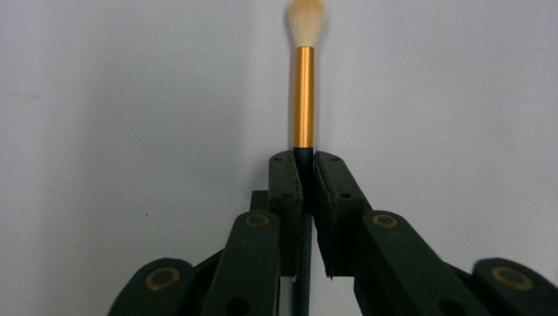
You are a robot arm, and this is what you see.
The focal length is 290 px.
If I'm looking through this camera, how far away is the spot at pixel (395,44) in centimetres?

11.1

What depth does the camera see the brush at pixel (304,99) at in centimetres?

9.8

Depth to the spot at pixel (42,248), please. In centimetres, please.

9.8

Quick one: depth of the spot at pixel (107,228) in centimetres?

10.0

